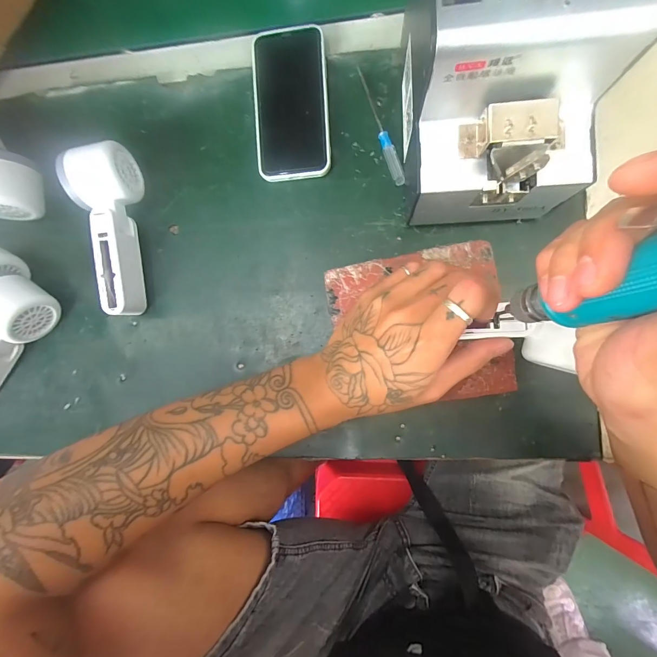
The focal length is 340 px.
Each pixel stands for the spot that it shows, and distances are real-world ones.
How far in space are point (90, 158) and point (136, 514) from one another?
1.022ft

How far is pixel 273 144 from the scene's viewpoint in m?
0.341

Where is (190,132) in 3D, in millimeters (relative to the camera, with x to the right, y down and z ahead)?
(-148, -209, 359)

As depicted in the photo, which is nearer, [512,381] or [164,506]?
[164,506]

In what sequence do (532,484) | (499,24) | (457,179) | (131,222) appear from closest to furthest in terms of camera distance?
(499,24), (457,179), (131,222), (532,484)

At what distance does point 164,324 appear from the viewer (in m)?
0.359

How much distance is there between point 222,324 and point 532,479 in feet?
1.494

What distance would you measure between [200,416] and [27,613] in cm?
12.6

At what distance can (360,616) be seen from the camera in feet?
1.302

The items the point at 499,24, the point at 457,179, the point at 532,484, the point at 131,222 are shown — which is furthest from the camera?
the point at 532,484

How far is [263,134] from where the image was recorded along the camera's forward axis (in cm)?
34.2

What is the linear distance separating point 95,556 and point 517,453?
13.22 inches

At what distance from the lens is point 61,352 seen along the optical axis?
0.371m

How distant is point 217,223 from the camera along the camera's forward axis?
35.1 centimetres

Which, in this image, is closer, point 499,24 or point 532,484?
point 499,24

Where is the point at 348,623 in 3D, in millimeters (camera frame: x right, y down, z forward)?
(24, 345, 394)

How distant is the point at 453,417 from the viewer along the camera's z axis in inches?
12.73

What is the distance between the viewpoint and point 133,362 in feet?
1.182

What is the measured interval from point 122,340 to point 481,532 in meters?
0.501

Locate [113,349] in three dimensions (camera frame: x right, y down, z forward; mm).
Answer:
(-230, 22, 359)

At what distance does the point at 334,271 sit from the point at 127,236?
0.715ft

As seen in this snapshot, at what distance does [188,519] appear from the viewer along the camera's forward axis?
0.275 m
